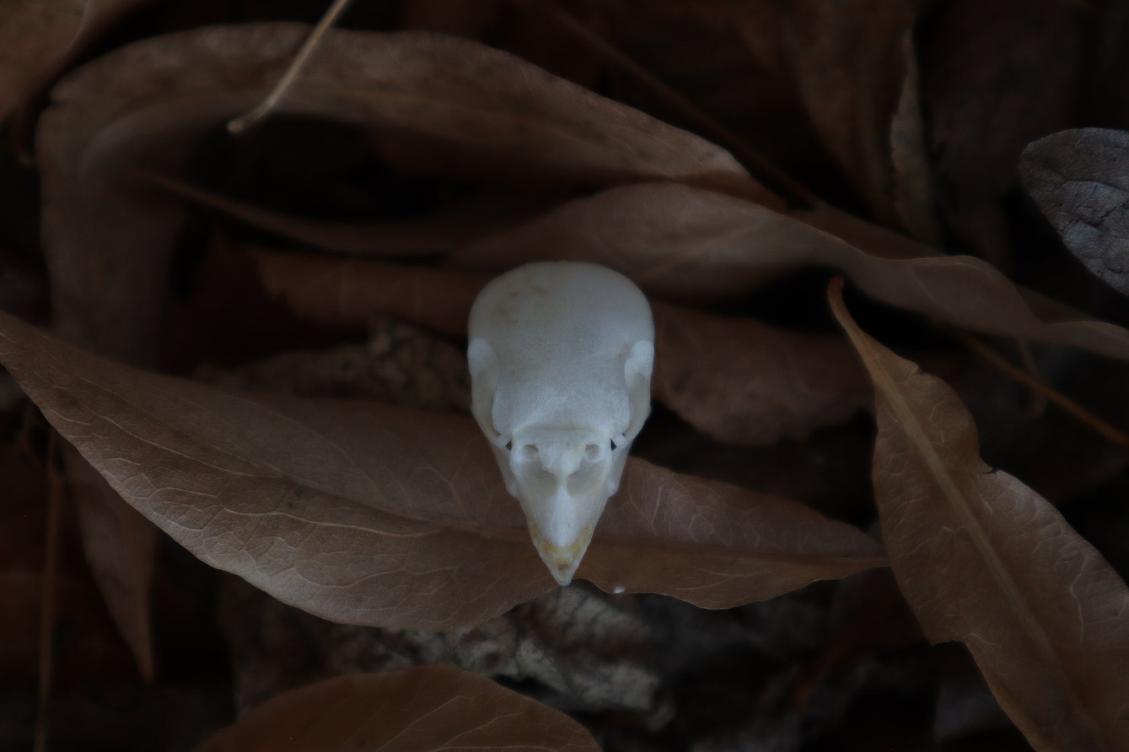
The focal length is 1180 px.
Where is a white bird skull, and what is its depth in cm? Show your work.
Position in the image: (560, 393)
Edge pixels: (560, 261), (562, 584)
Apparent span = sqrt((562 - 560)**2 + (584 - 261)**2) = 323 px
Physical span ~ 2.6 cm
Distance = focal length * physical span / apparent span = 1180 * 2.6 / 323 = 9.5 cm
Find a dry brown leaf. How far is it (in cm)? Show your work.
Position in the image: (337, 86)
Edge pixels: (43, 182), (726, 153)
Apparent span = sqrt((726 - 43)**2 + (182 - 153)**2) = 684 px
Physical span ~ 6.3 cm
Distance = focal length * physical span / apparent span = 1180 * 6.3 / 684 = 10.9 cm
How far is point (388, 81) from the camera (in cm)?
10.6
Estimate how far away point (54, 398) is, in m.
0.092
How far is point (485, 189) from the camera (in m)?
0.122
